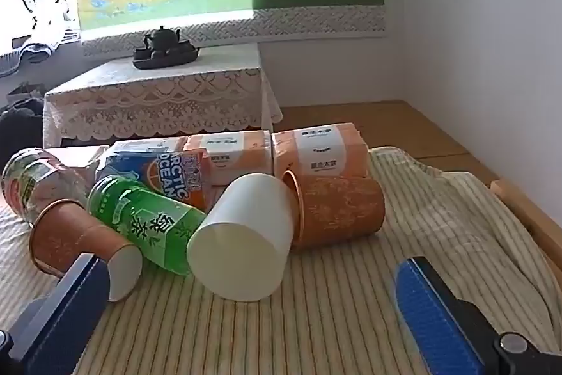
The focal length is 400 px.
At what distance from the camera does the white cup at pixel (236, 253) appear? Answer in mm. 276 mm
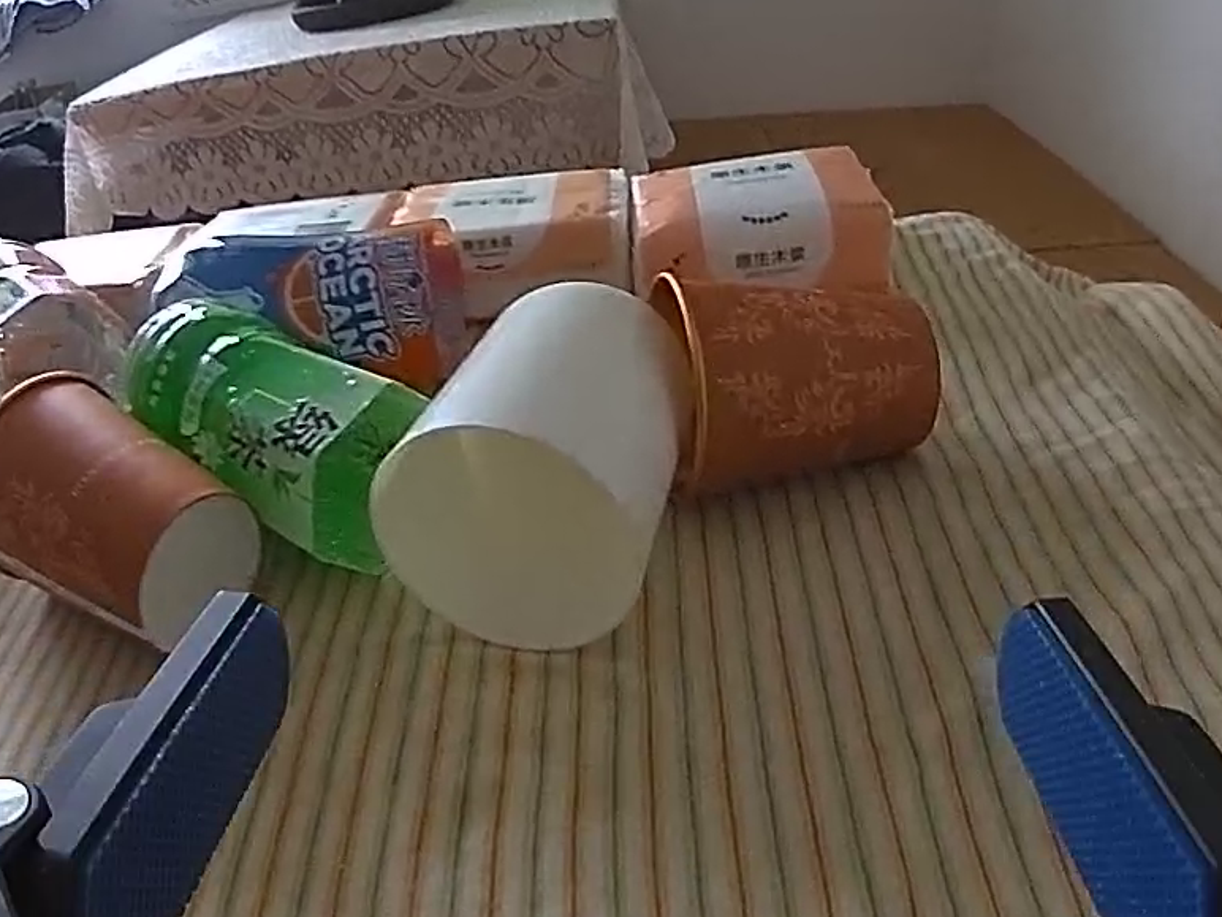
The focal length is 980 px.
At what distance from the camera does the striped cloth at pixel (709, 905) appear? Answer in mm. 186 mm
